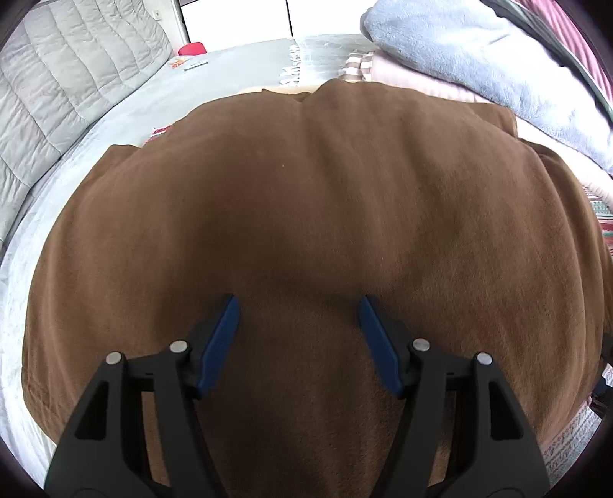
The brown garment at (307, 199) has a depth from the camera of 0.138 metres.
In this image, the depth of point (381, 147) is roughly 0.156 metres.
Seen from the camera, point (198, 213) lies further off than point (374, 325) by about 0.051 metres.
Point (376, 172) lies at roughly 0.145 metres from the camera.
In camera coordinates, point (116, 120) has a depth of 0.439 metres.
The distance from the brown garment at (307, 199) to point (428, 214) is 0.075 metres.
